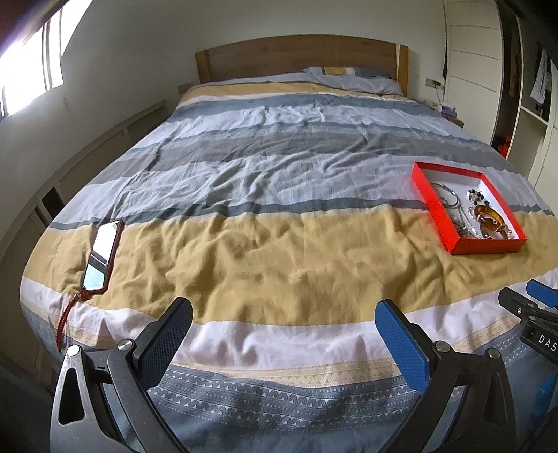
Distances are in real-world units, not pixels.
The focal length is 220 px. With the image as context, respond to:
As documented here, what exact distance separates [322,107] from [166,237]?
83.2cm

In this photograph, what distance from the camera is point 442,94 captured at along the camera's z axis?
4.356 ft

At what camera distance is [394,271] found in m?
0.218

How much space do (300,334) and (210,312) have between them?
10.0 centimetres

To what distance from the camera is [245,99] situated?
1081 mm

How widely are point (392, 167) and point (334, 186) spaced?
16.7cm

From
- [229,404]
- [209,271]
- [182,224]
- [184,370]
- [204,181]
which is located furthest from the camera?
[204,181]

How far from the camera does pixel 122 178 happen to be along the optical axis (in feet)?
1.582

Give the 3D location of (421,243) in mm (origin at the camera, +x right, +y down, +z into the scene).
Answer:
(186, 7, 248)

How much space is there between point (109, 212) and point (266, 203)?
0.368 meters

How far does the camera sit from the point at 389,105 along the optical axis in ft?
2.958

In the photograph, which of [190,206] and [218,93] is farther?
[218,93]

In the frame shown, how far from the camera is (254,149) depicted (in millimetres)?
495

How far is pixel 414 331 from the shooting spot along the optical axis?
72 millimetres

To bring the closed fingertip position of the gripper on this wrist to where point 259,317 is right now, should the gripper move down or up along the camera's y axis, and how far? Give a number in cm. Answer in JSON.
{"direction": "down", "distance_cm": 4.5}

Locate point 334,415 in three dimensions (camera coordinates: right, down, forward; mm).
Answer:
(42, 146, 128)

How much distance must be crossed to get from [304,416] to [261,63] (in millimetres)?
2025

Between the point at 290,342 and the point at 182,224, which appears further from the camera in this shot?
the point at 182,224

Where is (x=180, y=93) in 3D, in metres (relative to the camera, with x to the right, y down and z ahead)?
(-1.002, -1.403, 1.568)

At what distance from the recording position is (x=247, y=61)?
1.342 metres

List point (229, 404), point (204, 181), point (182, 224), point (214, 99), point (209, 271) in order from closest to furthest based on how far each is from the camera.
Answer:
point (229, 404) → point (209, 271) → point (182, 224) → point (204, 181) → point (214, 99)

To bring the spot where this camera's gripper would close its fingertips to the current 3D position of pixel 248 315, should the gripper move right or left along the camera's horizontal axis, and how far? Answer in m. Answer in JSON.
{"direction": "left", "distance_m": 0.036}

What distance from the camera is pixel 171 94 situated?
5.131ft

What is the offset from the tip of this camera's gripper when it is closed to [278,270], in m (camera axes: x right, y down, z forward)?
(-0.006, 0.003, 0.110)

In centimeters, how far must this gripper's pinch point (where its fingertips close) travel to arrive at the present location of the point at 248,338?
9.2

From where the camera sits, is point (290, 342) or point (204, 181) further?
point (204, 181)

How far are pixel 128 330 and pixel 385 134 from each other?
2.417 feet
